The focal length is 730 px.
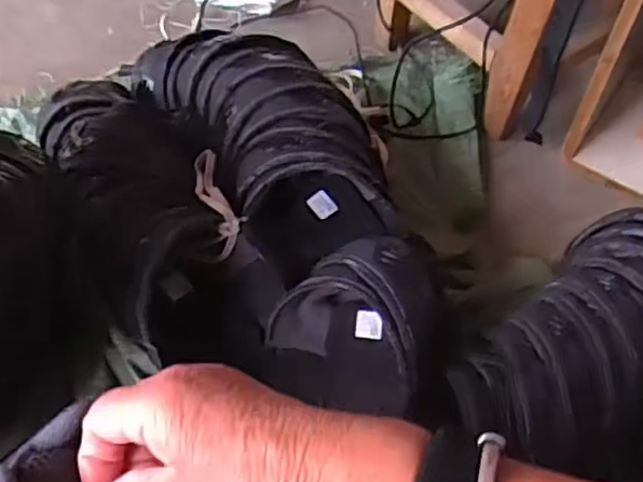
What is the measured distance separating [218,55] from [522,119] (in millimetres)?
397

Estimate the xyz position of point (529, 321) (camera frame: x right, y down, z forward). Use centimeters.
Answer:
(19.9, 7.8, 69.7)

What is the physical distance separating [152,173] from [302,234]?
0.188 m

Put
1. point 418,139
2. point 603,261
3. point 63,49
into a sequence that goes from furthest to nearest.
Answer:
point 63,49 > point 418,139 > point 603,261

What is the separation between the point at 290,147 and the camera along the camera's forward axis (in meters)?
0.760

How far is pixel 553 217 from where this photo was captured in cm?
99.8

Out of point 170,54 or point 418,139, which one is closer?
point 170,54

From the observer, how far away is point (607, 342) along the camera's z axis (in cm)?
65.6

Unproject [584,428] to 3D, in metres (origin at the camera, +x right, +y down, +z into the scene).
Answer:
(0.231, 0.165, 0.639)

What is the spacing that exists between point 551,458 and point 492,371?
0.091m

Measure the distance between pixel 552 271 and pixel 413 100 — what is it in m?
0.336

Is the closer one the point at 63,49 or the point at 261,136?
the point at 261,136

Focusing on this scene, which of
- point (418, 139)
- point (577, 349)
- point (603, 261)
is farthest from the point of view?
point (418, 139)

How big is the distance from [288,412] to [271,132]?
0.522 meters

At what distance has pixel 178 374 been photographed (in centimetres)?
29.8

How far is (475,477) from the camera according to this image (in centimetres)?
24.8

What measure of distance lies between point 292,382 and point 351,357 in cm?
6.6

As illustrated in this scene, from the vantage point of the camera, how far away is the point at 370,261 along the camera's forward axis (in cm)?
68.3

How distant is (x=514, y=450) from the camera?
647 mm

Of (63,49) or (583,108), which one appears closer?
(583,108)

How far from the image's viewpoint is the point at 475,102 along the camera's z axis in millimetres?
1039

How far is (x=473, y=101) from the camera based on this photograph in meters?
1.039

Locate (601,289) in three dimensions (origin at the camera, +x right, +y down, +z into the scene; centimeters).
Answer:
(27.0, 4.7, 70.0)
